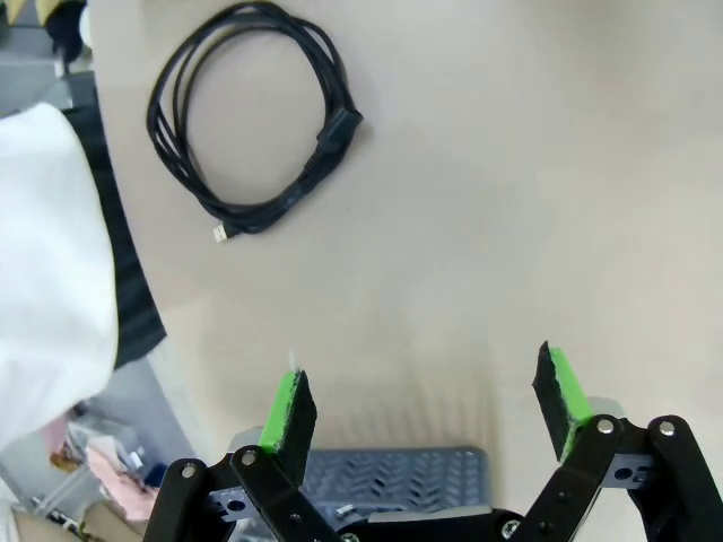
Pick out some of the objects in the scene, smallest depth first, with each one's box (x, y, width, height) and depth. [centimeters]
1. coiled black cable: [147, 1, 216, 241], 30.6 cm
2. white cloth: [0, 104, 117, 345], 31.6 cm
3. gray plastic basket: [239, 447, 251, 93], 32.8 cm
4. pink cloth: [86, 446, 72, 76], 197.2 cm

